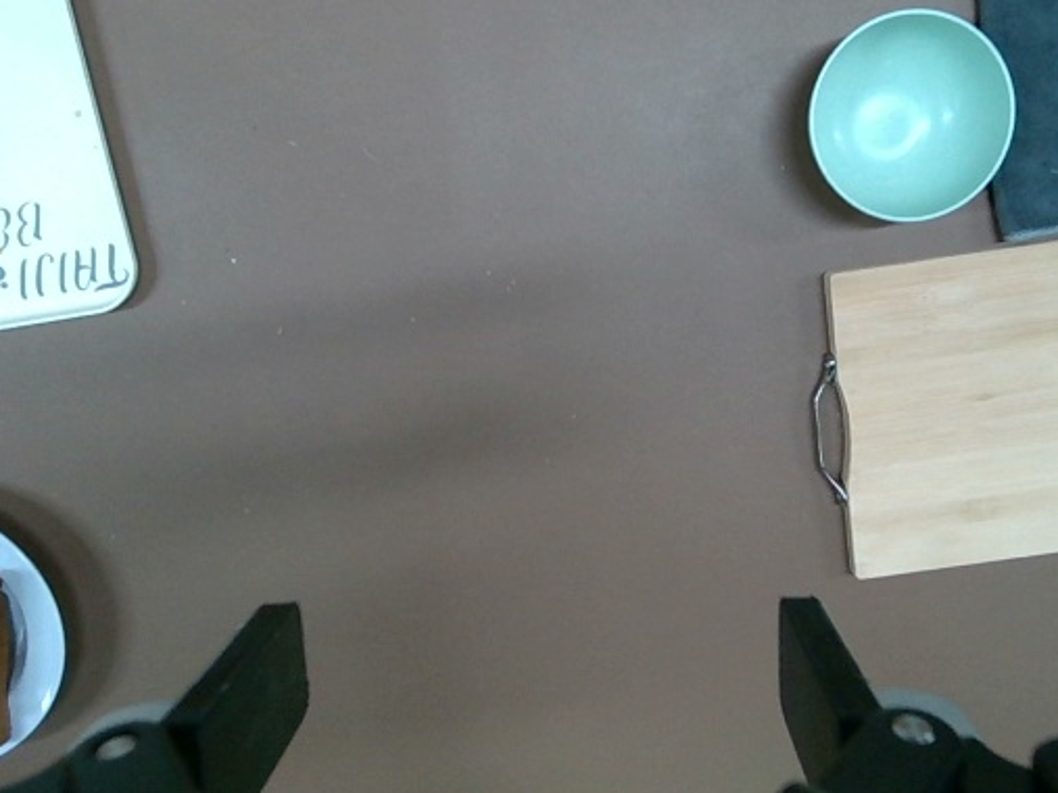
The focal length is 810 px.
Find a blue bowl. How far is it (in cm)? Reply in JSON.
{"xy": [915, 90], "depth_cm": 55.2}
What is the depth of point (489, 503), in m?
0.611
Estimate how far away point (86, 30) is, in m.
0.554
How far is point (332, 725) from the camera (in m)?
0.639
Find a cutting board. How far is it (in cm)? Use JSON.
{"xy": [1006, 407], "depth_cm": 59.1}
